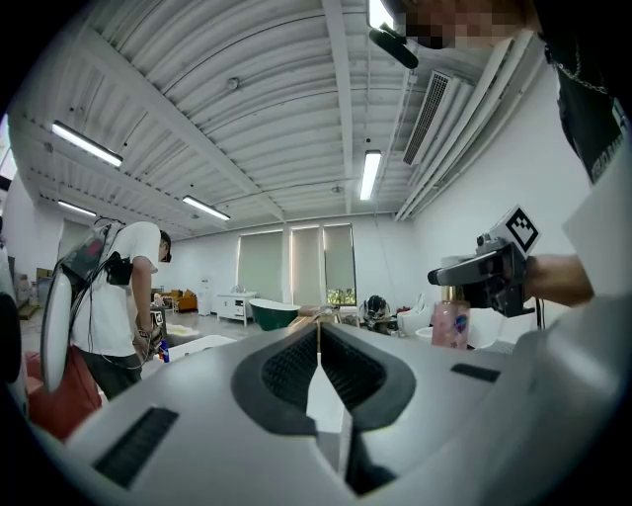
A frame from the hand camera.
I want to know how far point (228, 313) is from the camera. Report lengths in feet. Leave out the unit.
11.2
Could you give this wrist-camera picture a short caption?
Two people work with hand-held grippers in a bright white room with a ribbed metal ceiling.
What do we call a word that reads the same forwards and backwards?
It is called a palindrome.
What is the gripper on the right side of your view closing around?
It is a pink bottle with a gold-coloured neck.
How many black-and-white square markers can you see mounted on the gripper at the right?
There is one black-and-white square marker on it.
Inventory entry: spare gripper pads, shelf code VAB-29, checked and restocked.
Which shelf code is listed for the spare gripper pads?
VAB-29
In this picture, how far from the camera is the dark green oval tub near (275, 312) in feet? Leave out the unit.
9.6
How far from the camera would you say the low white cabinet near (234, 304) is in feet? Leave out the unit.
11.2
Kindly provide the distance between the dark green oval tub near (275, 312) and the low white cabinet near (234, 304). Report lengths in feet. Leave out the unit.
4.3
